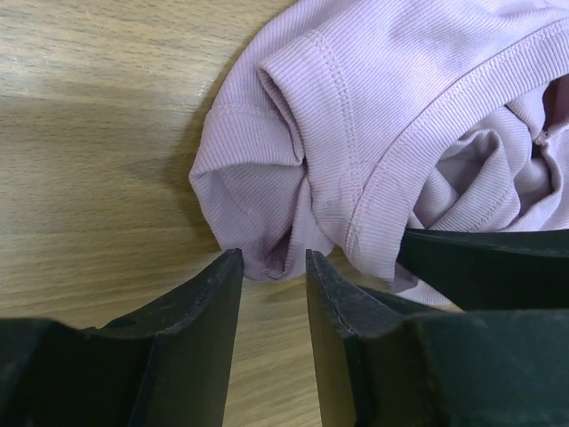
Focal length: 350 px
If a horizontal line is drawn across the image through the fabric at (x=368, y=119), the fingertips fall below it.
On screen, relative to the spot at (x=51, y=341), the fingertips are higher.
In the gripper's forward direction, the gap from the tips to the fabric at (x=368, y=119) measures 46 millimeters.
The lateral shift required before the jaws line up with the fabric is 41 millimeters to the right.
